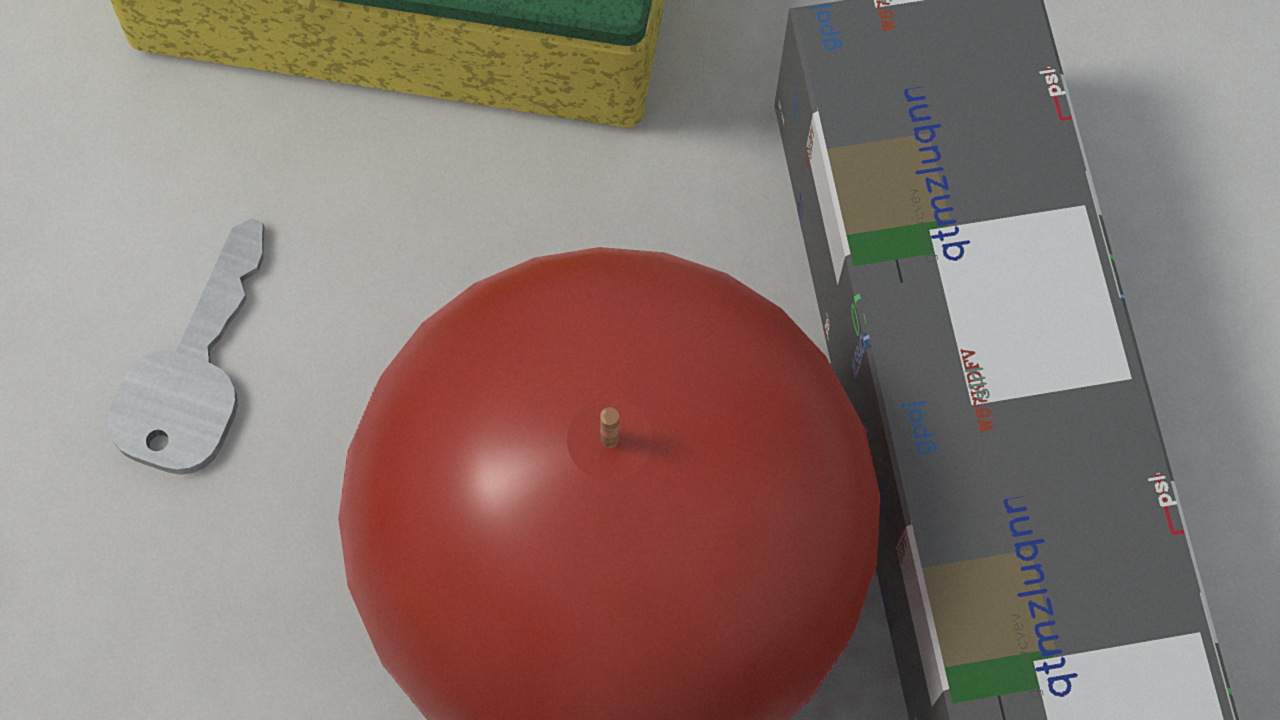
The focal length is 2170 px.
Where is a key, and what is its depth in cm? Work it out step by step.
Location: (187, 374)
Edges: (149, 465), (256, 220)
Apparent size = √((256 − 149)² + (465 − 220)²) = 267 px
Real size ≈ 4.9 cm
Distance = focal length × real size / apparent size = 2170 × 4.9 / 267 = 39.8 cm
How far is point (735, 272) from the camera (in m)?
0.394
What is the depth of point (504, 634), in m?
0.302
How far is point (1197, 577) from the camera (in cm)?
33.6
